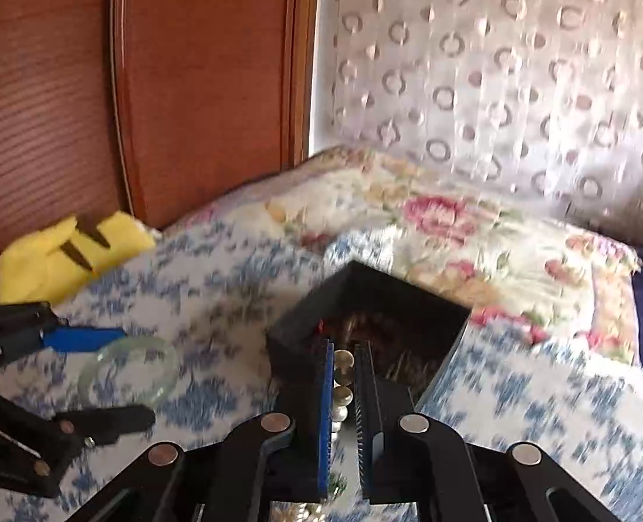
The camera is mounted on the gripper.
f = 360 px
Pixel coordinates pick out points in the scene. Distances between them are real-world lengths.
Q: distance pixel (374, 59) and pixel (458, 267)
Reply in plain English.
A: The distance is about 1.62m.
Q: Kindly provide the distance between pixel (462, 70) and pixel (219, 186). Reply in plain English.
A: It's about 1.47m.
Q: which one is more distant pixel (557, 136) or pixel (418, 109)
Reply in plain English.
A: I think pixel (418, 109).
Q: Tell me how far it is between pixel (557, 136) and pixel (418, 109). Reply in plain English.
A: I'd say 0.83m.
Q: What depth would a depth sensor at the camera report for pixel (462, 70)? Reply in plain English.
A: I'd estimate 1.70m.
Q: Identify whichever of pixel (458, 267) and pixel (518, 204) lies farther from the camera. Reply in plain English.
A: It would be pixel (518, 204).
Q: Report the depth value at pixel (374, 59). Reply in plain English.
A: It's roughly 1.94m from the lens.
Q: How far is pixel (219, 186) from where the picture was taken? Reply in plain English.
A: I'd estimate 1.21m.
